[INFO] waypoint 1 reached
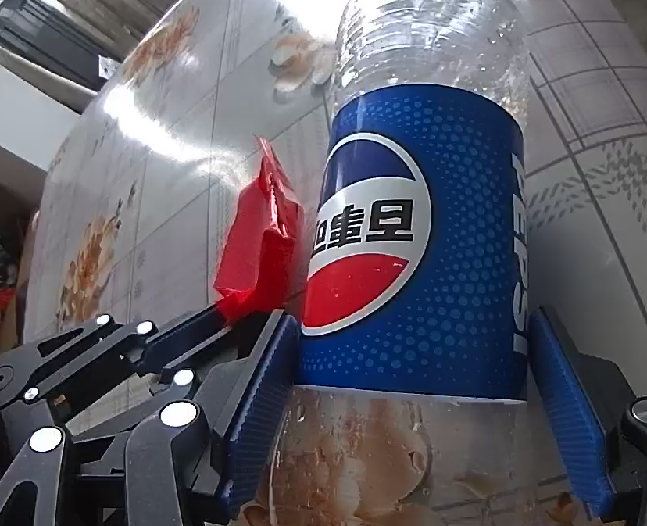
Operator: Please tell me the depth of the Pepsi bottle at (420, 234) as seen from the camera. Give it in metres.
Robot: Along the camera's viewing axis, the Pepsi bottle at (420, 234) is 0.100 metres out.
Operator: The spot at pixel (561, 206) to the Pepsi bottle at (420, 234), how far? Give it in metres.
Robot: Straight-line distance, the spot at pixel (561, 206) to the Pepsi bottle at (420, 234): 0.070 metres.
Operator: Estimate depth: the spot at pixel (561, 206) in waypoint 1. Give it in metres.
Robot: The range from the camera to the spot at pixel (561, 206) in waypoint 1 is 0.140 metres.
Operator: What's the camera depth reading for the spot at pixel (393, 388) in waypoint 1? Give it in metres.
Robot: The distance between the lens and the spot at pixel (393, 388) in waypoint 1 is 0.091 metres.
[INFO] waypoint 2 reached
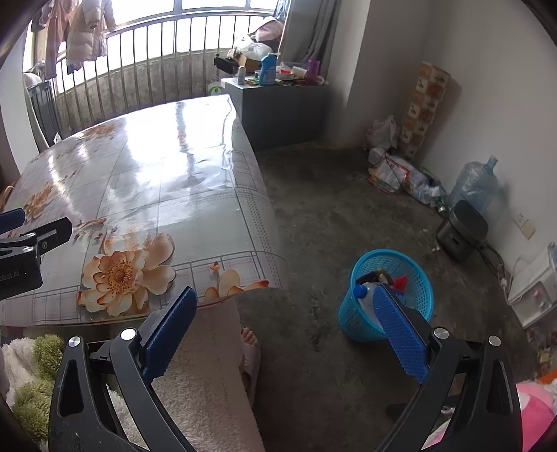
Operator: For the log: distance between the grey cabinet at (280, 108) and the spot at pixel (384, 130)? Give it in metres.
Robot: Measured in 3D, the distance from the grey cabinet at (280, 108) to the spot at pixel (384, 130) is 0.701 metres.
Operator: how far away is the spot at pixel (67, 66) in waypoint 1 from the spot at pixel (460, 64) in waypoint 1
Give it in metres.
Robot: As the crow flies, the spot at pixel (460, 64) in waypoint 1 to the spot at pixel (67, 66) in waypoint 1 is 1.766 metres.
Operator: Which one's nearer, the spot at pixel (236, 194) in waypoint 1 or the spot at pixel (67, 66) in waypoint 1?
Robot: Looking at the spot at pixel (236, 194) in waypoint 1 and the spot at pixel (67, 66) in waypoint 1, what sits nearer the lens is the spot at pixel (236, 194) in waypoint 1.
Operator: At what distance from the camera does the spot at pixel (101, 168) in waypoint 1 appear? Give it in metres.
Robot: Along the camera's viewing axis, the spot at pixel (101, 168) in waypoint 1 is 0.474 metres out.
